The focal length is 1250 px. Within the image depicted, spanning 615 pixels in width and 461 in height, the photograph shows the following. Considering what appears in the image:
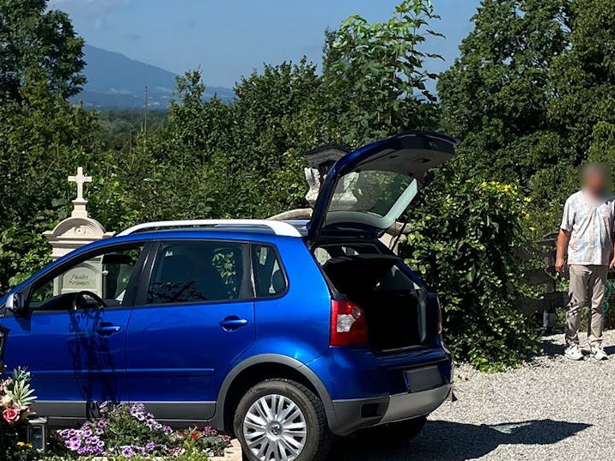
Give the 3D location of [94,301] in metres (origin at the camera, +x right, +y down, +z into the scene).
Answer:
(-1.53, 0.51, 8.95)

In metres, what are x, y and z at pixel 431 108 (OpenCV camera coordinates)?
(1.45, -1.43, 14.80)

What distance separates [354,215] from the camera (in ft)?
29.6

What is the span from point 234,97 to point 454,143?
33818mm

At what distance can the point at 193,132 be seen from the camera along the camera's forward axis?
34.4m

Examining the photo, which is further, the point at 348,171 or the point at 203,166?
the point at 203,166

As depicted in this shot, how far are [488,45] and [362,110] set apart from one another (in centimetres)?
2782

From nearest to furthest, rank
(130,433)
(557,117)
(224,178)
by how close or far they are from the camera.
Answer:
(130,433), (224,178), (557,117)

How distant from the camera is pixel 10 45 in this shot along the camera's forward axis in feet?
179

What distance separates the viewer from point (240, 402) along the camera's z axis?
330 inches

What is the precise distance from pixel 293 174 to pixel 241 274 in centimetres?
697

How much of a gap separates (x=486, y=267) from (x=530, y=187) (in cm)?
2254

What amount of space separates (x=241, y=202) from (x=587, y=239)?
4446 millimetres

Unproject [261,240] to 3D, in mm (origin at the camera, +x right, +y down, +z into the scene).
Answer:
(-310, 70, 8448)

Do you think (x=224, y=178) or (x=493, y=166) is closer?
(x=224, y=178)

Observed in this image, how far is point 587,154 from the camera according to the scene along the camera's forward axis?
1391 inches

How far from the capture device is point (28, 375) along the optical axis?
7.72m

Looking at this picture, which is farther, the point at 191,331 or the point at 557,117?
the point at 557,117

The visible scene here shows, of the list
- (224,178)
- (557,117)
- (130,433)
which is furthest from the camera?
(557,117)

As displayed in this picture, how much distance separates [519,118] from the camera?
4137cm

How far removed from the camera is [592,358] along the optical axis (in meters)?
13.1

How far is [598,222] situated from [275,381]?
562 cm

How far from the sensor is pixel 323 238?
858 centimetres
